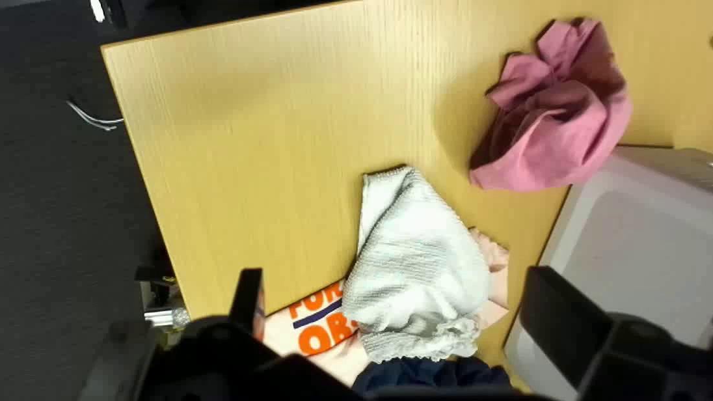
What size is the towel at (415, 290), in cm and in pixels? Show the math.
Physical size ≈ 22.7 cm
Endpoints: (403, 356), (434, 190)
Size in the image = √((434 - 403)² + (356 - 190)²) = 169 px
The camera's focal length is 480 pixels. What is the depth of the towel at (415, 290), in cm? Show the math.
Depth = focal length × physical size / size in the image = 480 × 22.7 / 169 = 64.5 cm
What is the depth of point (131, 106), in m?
0.479
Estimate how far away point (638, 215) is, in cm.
61.9
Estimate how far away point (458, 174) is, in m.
0.610
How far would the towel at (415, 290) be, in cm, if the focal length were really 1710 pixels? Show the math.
Depth = focal length × physical size / size in the image = 1710 × 22.7 / 169 = 229.7 cm
